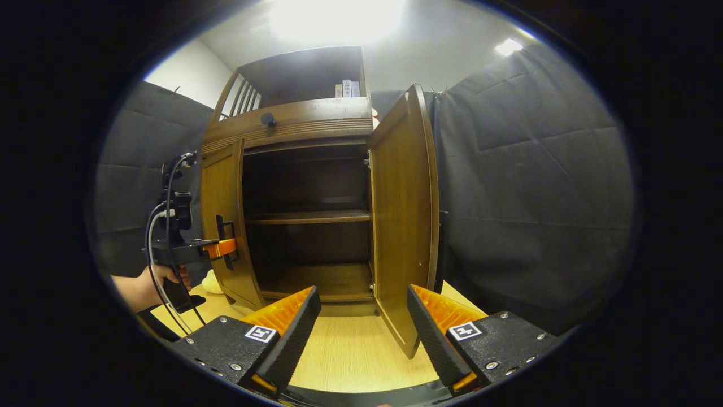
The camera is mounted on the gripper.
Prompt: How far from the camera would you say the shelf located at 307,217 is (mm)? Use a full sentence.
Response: The range from the camera to the shelf located at 307,217 is 502 millimeters.

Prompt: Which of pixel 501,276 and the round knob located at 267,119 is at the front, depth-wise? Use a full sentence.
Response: In this photo, of pixel 501,276 and the round knob located at 267,119, the one closer to the camera is the round knob located at 267,119.

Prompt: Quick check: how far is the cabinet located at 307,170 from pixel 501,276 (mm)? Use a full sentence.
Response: The cabinet located at 307,170 and pixel 501,276 are 1019 millimeters apart.

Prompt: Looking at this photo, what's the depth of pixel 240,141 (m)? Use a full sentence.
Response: In camera coordinates, pixel 240,141 has a depth of 0.303 meters.

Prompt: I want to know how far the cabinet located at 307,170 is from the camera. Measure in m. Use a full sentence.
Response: The camera sees the cabinet located at 307,170 at a depth of 0.782 meters.

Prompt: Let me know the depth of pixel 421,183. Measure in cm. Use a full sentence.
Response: Looking through the camera, pixel 421,183 is about 20.5 centimeters away.

